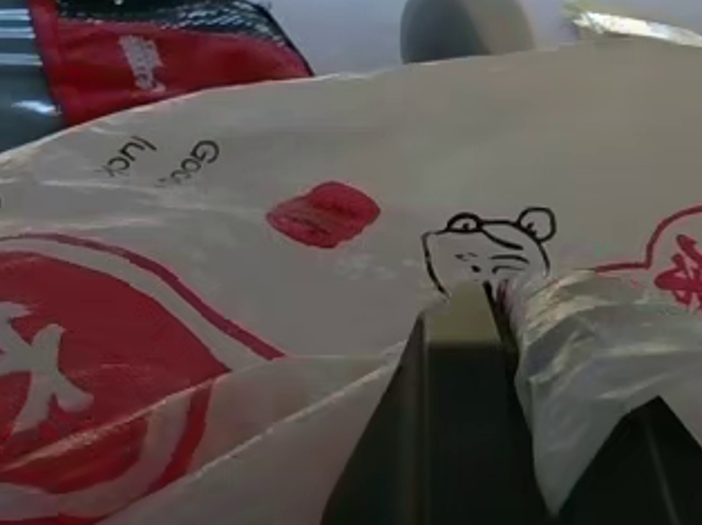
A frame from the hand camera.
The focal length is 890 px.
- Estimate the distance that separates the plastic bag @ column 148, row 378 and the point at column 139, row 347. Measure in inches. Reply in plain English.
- Approximately 0.3 in.
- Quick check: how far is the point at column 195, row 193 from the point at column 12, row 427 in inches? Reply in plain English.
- Best guess: 2.1 in.
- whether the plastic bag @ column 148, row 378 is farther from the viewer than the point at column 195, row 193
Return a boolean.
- false
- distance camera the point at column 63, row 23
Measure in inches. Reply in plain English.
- Roughly 16.2 in.
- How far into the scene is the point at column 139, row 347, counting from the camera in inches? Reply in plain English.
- Close to 4.7 in.
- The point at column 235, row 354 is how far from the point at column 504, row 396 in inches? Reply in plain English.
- 2.2 in or so.
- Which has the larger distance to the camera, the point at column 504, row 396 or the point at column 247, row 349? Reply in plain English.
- The point at column 247, row 349 is more distant.
